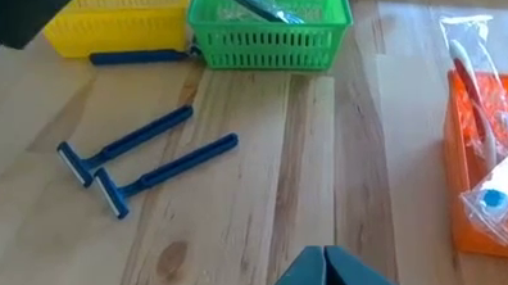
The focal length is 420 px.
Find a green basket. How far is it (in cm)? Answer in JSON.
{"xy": [253, 43], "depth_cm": 39.8}
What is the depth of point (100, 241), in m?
0.29
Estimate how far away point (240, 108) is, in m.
0.39
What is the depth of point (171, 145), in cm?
35.4
